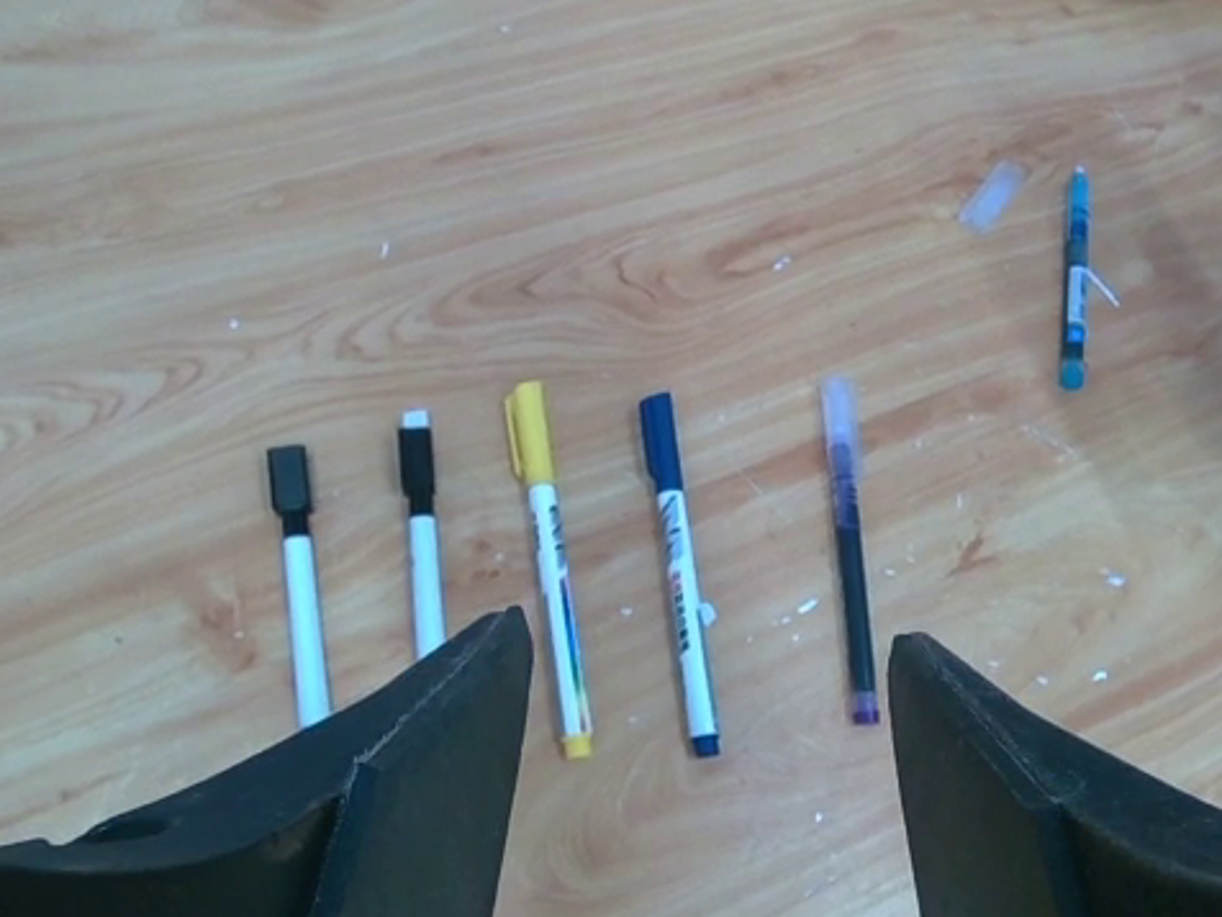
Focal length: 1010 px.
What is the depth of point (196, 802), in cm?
8.0
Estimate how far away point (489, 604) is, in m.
0.364
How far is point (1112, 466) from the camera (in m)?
0.439
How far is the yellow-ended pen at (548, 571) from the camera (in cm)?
37.5
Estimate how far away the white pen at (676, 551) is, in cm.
38.2
